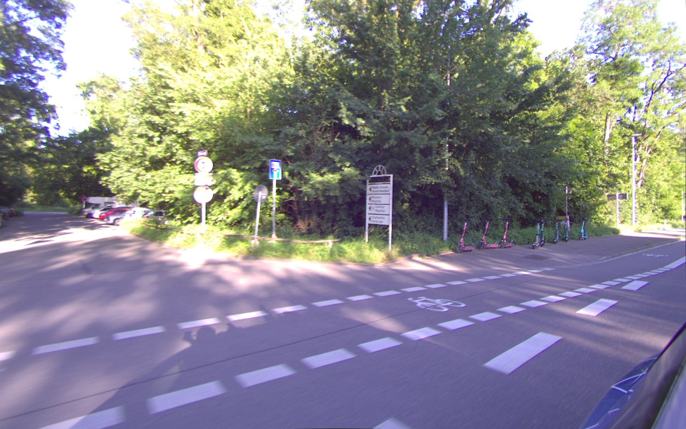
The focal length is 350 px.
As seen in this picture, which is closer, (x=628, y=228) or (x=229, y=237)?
(x=229, y=237)

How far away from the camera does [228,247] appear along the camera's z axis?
11.9 m

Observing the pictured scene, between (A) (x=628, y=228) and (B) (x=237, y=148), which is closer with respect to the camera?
(B) (x=237, y=148)

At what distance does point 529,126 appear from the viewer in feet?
45.3

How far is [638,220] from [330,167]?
37264mm

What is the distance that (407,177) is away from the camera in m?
12.1

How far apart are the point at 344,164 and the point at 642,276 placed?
8668mm

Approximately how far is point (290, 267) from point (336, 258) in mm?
1637

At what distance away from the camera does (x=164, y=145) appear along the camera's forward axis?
1651cm

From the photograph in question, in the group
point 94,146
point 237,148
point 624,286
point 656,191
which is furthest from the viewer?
point 94,146

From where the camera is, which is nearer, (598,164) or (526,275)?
(526,275)

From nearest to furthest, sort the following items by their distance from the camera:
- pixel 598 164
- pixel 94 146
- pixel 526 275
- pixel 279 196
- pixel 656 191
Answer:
pixel 526 275 → pixel 279 196 → pixel 598 164 → pixel 656 191 → pixel 94 146

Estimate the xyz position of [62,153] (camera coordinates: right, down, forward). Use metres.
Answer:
(-31.46, -6.19, 40.48)

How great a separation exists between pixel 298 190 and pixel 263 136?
2.52 metres

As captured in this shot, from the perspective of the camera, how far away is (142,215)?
2674 centimetres

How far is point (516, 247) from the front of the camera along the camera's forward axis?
1429 cm

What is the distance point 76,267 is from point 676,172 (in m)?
66.1

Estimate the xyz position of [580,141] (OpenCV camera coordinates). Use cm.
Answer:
(1530, -420, 2243)

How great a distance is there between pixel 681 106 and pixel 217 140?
50344 millimetres

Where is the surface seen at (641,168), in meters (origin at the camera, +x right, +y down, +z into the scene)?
(36.24, -4.83, 42.35)

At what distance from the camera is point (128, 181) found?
17.3 meters

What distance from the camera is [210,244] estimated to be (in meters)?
12.2

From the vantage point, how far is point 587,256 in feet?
41.3
